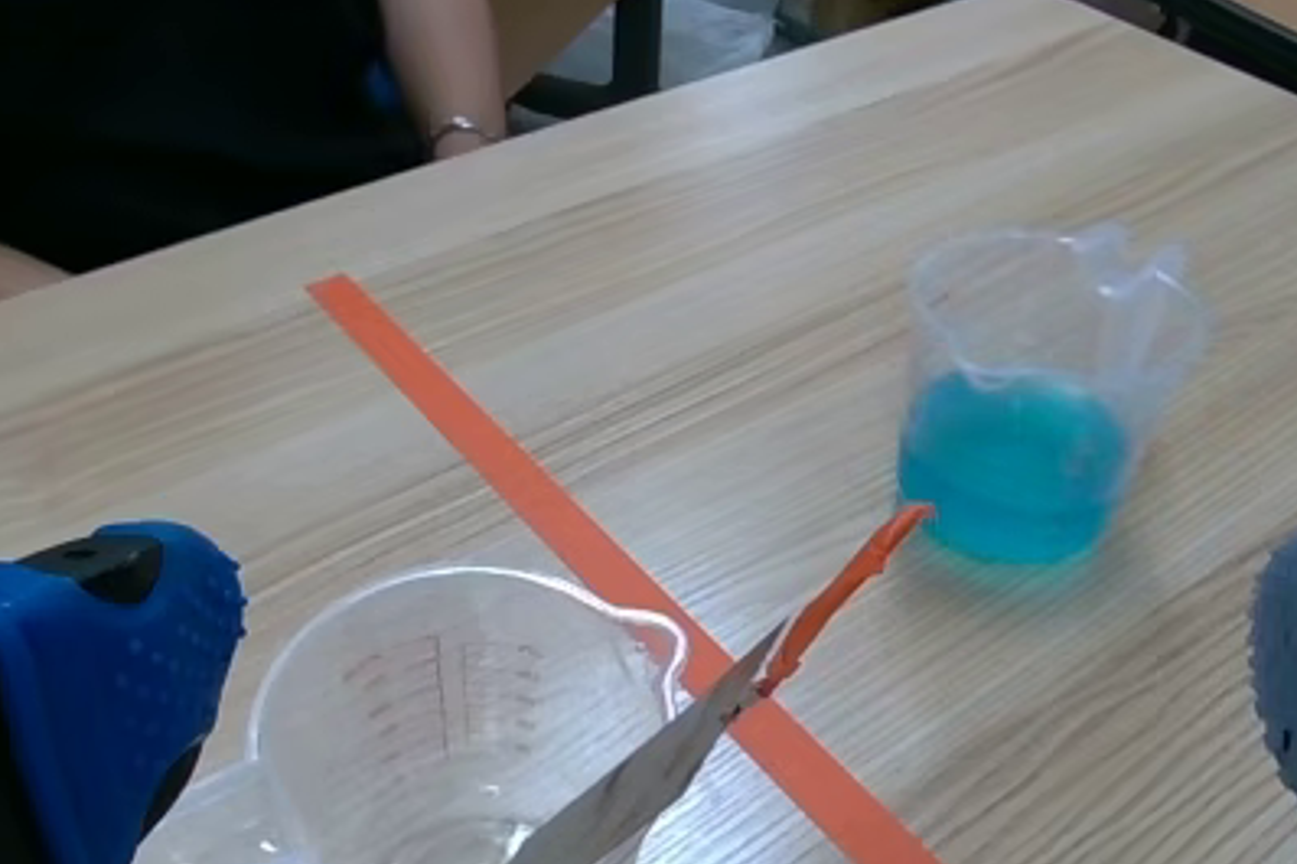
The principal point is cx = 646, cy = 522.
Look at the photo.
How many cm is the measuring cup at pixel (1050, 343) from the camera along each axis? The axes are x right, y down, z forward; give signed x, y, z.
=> 14.7, -6.6, 46.4
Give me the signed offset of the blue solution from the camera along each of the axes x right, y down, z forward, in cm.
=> 11.8, -1.9, 40.7
